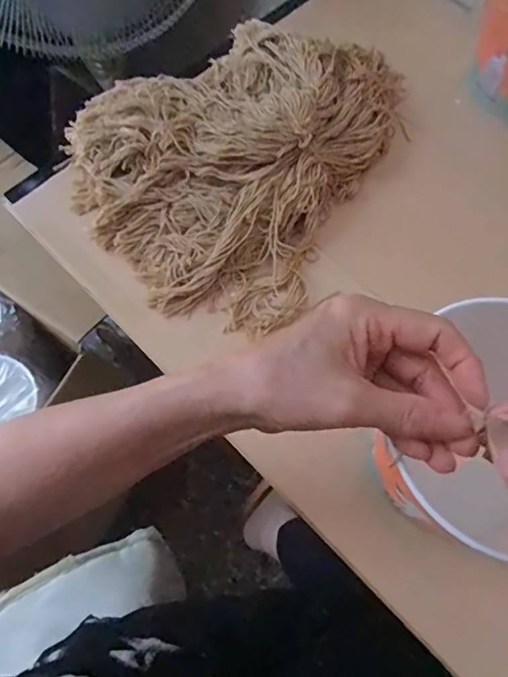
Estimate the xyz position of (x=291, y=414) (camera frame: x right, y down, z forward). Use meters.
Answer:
(0.020, 0.039, 0.260)

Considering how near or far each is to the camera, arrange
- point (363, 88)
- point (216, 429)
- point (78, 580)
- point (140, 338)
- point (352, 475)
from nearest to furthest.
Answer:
point (216, 429) → point (352, 475) → point (140, 338) → point (363, 88) → point (78, 580)

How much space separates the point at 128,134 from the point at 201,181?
0.291 feet

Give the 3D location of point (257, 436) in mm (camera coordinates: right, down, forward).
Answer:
(3, 85, 439)

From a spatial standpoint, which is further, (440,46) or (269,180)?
(440,46)

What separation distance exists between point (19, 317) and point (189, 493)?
1.836 ft

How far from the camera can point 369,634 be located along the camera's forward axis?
1.588 feet

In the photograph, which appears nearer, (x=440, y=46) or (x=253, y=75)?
(x=253, y=75)

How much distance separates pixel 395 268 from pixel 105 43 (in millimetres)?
556

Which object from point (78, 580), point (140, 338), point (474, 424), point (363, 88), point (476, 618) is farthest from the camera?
point (78, 580)

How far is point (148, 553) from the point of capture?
673 millimetres

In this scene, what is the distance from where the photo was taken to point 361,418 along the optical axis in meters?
0.26

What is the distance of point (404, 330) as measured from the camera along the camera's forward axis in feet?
0.88

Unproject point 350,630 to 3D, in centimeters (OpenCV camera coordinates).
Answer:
(9.3, 28.2, 48.8)

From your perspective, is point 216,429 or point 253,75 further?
point 253,75

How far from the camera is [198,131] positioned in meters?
0.50

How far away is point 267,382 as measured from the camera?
10.42 inches

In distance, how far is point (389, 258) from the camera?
1.845ft

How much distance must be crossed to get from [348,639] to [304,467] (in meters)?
0.19

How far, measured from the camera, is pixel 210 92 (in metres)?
0.53

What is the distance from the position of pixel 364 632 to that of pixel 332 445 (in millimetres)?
197

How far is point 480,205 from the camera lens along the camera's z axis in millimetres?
561

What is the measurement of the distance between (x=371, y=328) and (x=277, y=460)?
20.9 centimetres
